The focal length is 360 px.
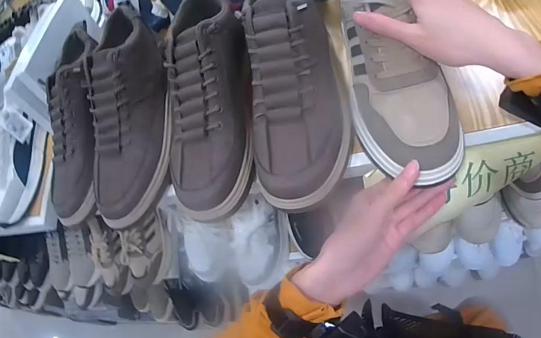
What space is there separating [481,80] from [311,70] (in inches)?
7.95

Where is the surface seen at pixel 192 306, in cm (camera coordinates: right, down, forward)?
(-27.4, 45.0, 110.5)

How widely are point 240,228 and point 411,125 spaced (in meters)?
0.472

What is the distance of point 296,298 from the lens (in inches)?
12.59

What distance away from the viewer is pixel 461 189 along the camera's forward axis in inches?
13.38

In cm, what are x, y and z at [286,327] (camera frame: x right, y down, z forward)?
(0.9, 15.2, 32.0)

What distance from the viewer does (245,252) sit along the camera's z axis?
0.679 metres

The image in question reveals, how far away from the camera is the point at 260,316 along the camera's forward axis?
328 millimetres

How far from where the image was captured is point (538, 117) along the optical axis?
243 mm

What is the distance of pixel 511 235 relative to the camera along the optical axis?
82.6cm

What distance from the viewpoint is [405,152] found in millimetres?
293

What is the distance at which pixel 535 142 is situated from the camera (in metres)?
0.304

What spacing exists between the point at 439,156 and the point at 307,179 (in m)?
0.120

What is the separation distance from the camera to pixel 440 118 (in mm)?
280

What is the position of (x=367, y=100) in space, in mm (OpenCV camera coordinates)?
(91, -65, 325)
